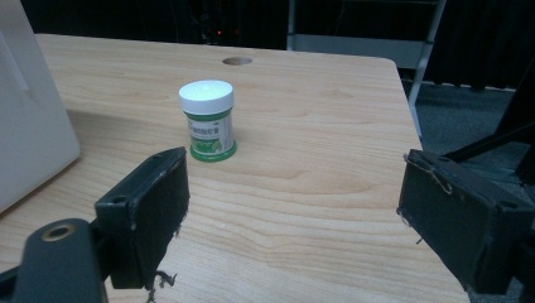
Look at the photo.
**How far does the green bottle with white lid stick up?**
About 2.2 in.

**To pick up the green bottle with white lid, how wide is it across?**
About 1.3 in.

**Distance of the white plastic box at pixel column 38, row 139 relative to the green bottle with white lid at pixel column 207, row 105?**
About 4.5 in.

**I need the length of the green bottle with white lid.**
About 2.5 in.

